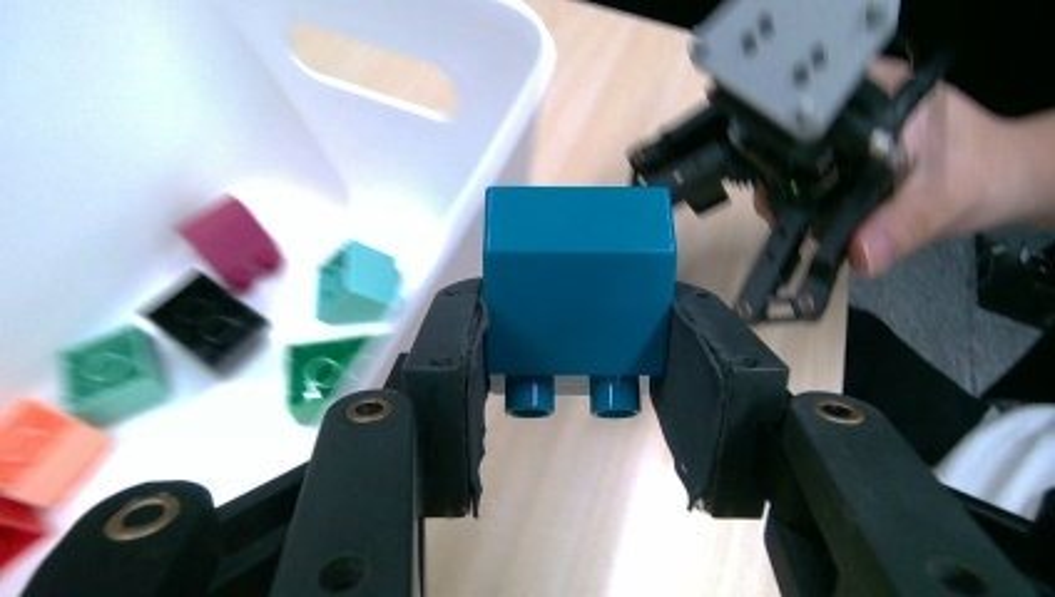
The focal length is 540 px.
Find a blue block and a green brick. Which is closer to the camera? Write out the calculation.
Blue block: at (580, 249), depth ≈ 9.3 cm
Green brick: at (115, 384), depth ≈ 22.4 cm
Comparison: 9.3 < 22.4
Answer: blue block
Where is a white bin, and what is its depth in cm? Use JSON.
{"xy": [165, 113], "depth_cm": 24.0}
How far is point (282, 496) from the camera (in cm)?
6.8
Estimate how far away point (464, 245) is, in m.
0.134
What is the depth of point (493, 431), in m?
0.257
